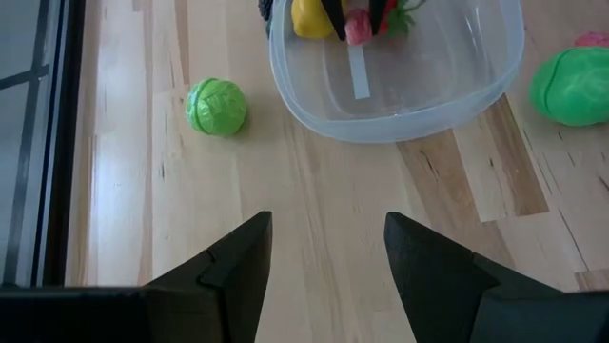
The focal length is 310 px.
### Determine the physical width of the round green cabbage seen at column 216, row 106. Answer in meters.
0.050

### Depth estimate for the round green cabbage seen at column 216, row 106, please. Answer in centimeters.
25.0

